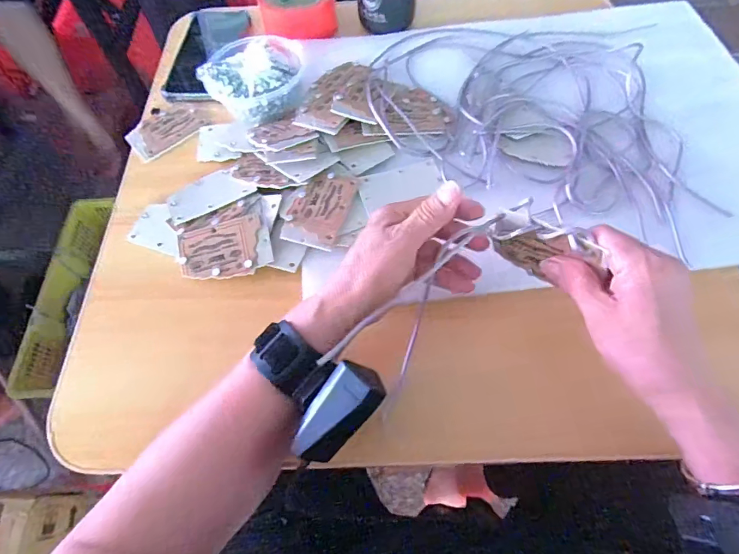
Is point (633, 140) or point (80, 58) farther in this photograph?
point (80, 58)

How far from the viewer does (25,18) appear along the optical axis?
3.573ft

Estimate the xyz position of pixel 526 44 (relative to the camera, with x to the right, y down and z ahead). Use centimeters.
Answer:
(18.8, -27.8, 51.3)

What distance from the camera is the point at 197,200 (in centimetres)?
42.6

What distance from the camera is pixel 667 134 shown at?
17.57 inches

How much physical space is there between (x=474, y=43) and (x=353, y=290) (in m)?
0.399

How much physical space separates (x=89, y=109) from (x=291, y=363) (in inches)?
54.13

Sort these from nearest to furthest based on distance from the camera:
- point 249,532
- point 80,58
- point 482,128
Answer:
1. point 249,532
2. point 482,128
3. point 80,58

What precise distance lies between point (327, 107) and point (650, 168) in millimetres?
331

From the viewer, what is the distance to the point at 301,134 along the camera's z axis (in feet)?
1.430

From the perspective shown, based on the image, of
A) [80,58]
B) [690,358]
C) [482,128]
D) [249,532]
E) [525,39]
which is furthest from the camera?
[80,58]

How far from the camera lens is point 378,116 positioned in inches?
17.21

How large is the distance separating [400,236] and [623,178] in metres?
0.265

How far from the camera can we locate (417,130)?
17.60 inches

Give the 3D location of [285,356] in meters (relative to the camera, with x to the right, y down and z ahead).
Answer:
(-0.056, 0.054, 0.288)

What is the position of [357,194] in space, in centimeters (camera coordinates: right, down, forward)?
(-1.1, -8.0, 41.7)

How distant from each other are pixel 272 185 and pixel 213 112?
0.160 meters

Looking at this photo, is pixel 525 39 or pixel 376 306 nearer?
pixel 376 306

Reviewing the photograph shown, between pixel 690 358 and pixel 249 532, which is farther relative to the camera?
pixel 249 532

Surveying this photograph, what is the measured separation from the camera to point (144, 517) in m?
0.271

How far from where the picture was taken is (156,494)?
279mm

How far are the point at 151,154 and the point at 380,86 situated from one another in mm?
266

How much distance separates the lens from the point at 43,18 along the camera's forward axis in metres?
1.128
